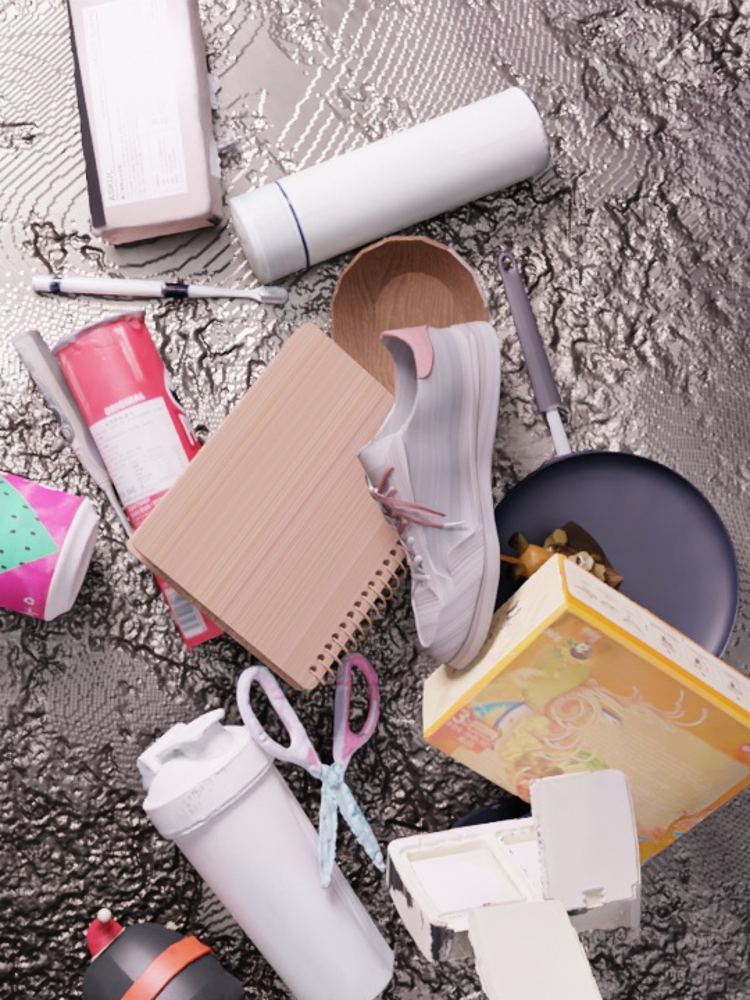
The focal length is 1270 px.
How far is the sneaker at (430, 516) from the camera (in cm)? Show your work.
Opposite edges: (443, 326), (440, 665)
True span parallel to the image plane ≈ 22.6 cm
Apparent span = √((443 - 440)² + (665 - 326)²) = 339 px
Distance = focal length · true span / apparent span = 1270 · 22.6 / 339 = 84.7 cm
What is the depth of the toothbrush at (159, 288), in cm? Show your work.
Opposite edges: (31, 285), (288, 296)
True span parallel to the image plane ≈ 18.8 cm
Apparent span = √((288 - 31)² + (296 - 285)²) = 257 px
Distance = focal length · true span / apparent span = 1270 · 18.8 / 257 = 92.9 cm
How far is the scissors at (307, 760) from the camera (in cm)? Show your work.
Opposite edges: (356, 654), (383, 872)
True span parallel to the image plane ≈ 15.0 cm
Apparent span = √((383 - 356)² + (872 - 654)²) = 220 px
Distance = focal length · true span / apparent span = 1270 · 15.0 / 220 = 86.6 cm
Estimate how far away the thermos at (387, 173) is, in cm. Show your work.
Opposite edges: (241, 244), (543, 124)
True span parallel to the image plane ≈ 23.5 cm
Apparent span = √((543 - 241)² + (244 - 124)²) = 325 px
Distance = focal length · true span / apparent span = 1270 · 23.5 / 325 = 91.8 cm
